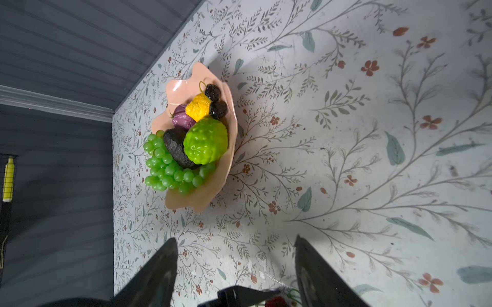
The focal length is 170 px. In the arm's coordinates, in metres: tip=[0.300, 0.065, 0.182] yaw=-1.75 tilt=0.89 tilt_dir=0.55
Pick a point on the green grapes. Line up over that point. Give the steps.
Green grapes: at (171, 170)
Where the gripper would land: (317, 206)
Offset right in the picture ≈ -0.229 m
Offset up in the picture ≈ 0.047 m
Picture right, in the arm's axes = (cos(yaw), sin(yaw)) = (cos(-1.75), sin(-1.75)) = (-0.178, -0.984)
Picture up, in the arm's axes = (-sin(yaw), cos(yaw)) = (0.984, -0.178)
Move = offset right * picture right + offset up * picture up = -0.229 * (-0.178, -0.984) + 0.047 * (0.984, -0.178) = (0.087, 0.217) m
New position = tip + move = (0.300, 0.065) + (0.087, 0.217) = (0.387, 0.282) m
Distance to move = sqrt(0.087^2 + 0.217^2) = 0.234 m
Lined up before moving (within 0.02 m)? 0.234 >= 0.02, so no
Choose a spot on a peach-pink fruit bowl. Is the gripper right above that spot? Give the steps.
Peach-pink fruit bowl: at (203, 196)
Where the gripper would land: (317, 206)
Offset right in the picture ≈ -0.177 m
Offset up in the picture ≈ 0.005 m
Picture right, in the arm's axes = (cos(yaw), sin(yaw)) = (cos(-1.75), sin(-1.75)) = (-0.178, -0.984)
Picture up, in the arm's axes = (-sin(yaw), cos(yaw)) = (0.984, -0.178)
Move = offset right * picture right + offset up * picture up = -0.177 * (-0.178, -0.984) + 0.005 * (0.984, -0.178) = (0.036, 0.173) m
New position = tip + move = (0.300, 0.065) + (0.036, 0.173) = (0.336, 0.238) m
Distance to move = sqrt(0.036^2 + 0.173^2) = 0.177 m
Lined up (within 0.02 m)? 0.177 >= 0.02, so no
